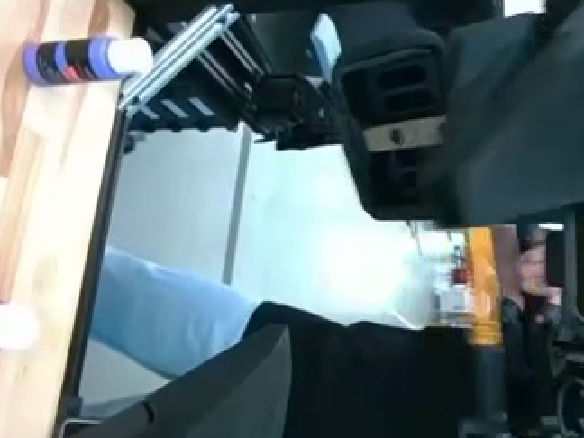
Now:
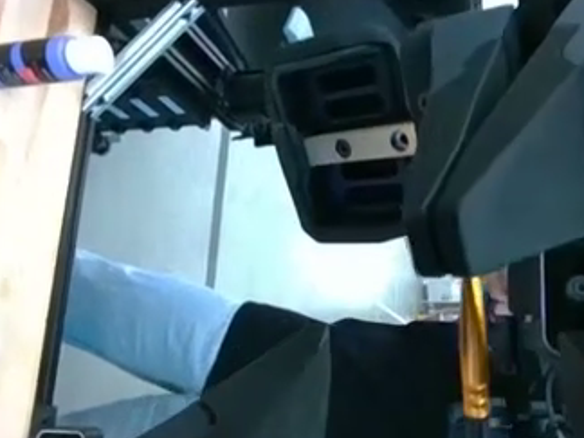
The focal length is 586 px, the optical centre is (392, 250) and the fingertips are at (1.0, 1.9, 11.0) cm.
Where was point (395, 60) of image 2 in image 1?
[442, 61]
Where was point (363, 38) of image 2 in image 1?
[415, 42]
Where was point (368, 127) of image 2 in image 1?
[418, 118]
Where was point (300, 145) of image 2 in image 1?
[359, 135]
